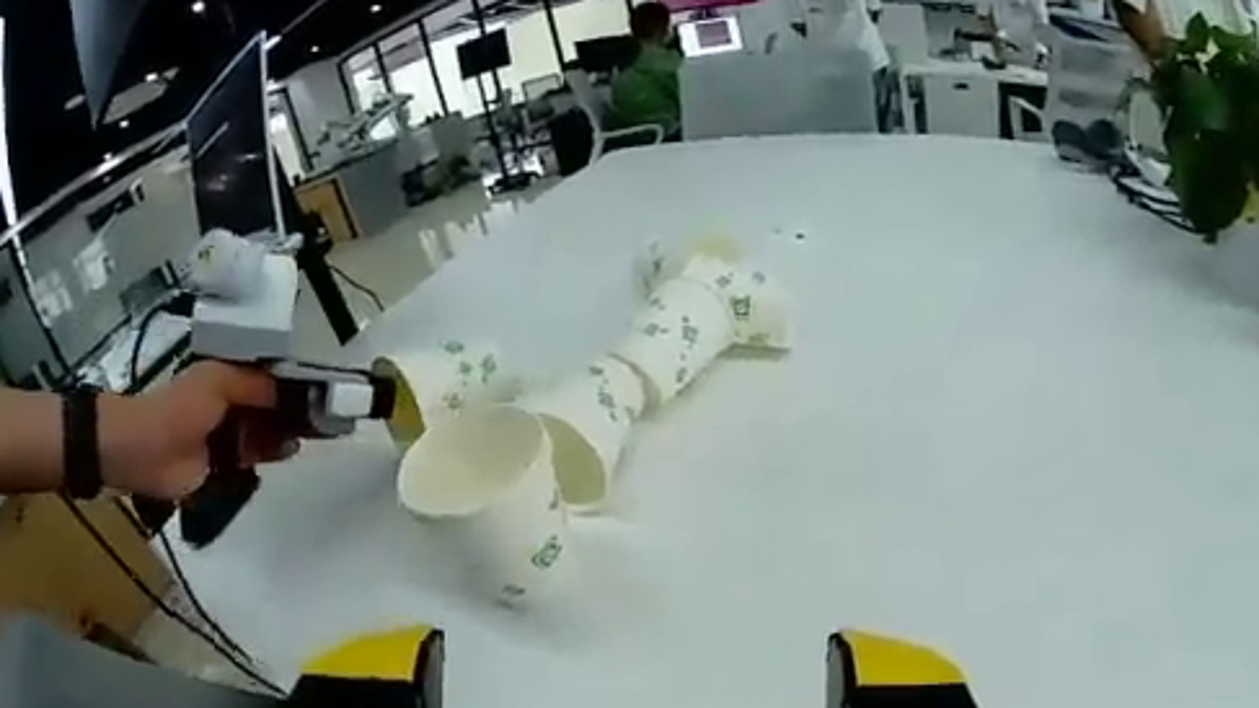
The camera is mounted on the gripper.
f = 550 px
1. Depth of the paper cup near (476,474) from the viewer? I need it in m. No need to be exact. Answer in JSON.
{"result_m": 0.26}
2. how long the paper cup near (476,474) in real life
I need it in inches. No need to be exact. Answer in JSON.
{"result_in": 4}
